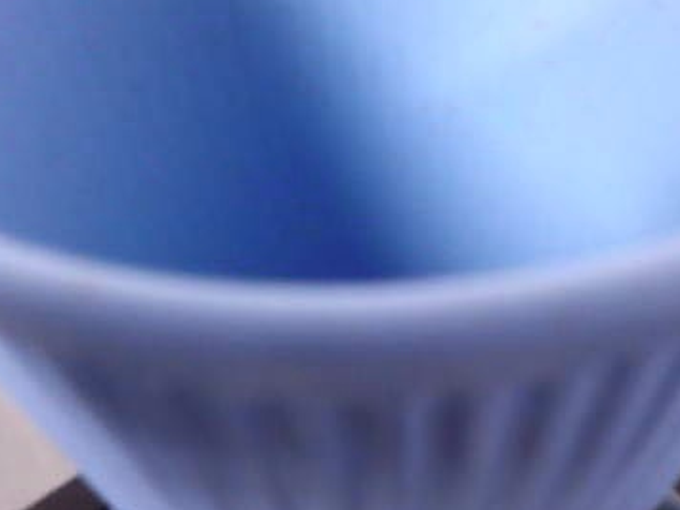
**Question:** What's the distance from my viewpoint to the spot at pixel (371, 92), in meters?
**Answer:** 0.126 m

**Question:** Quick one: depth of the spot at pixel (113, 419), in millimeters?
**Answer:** 79 mm

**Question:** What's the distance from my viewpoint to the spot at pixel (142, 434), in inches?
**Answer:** 3.1 in

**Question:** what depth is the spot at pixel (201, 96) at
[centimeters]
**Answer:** 11.9 cm

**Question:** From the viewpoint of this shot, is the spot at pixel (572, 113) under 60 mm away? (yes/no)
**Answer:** no

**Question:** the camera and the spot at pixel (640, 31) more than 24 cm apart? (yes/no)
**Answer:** no

